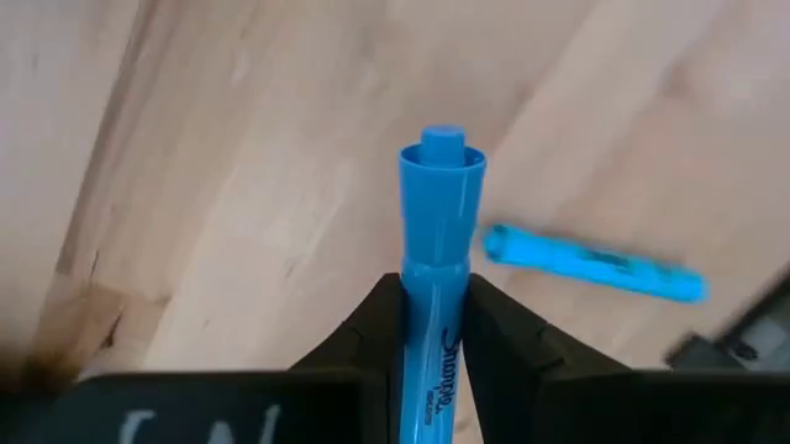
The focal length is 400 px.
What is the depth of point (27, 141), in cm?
14.7
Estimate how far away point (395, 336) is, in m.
0.070
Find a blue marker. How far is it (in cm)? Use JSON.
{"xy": [520, 248], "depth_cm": 17.9}
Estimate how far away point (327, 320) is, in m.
0.201
